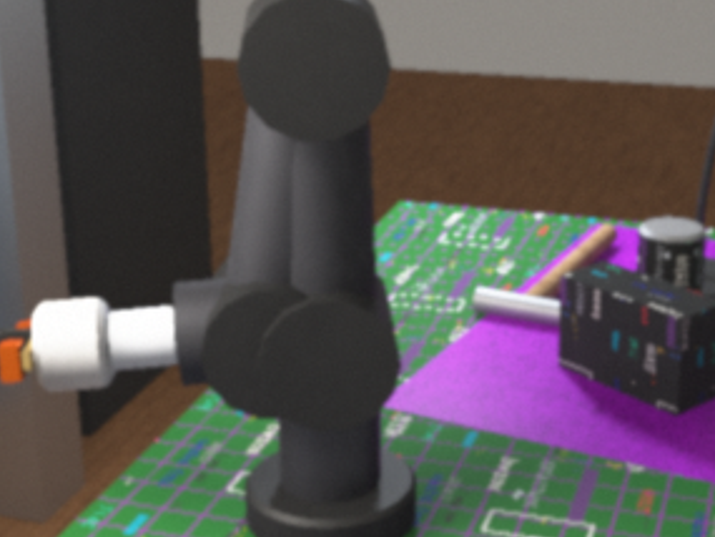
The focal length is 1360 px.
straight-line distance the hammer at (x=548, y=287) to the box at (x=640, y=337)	0.24 m
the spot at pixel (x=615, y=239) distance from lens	1.65 m
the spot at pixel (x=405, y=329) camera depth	1.42 m
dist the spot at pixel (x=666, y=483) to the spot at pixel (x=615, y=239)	0.58 m
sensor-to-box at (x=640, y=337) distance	1.24 m
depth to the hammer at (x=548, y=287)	1.47 m
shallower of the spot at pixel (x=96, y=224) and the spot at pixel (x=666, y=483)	the spot at pixel (x=666, y=483)
